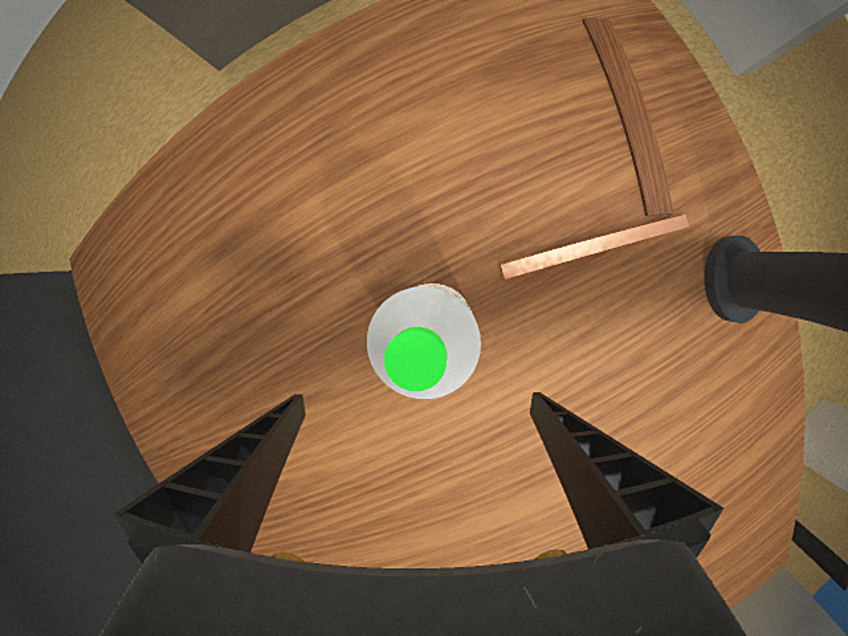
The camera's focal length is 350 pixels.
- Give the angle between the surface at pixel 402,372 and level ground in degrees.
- About 0 degrees
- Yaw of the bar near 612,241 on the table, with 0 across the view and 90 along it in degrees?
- About 17 degrees
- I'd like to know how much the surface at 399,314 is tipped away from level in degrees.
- About 53 degrees
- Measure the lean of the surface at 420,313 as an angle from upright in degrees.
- About 37 degrees
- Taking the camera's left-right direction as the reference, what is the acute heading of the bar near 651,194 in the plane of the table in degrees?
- About 80 degrees
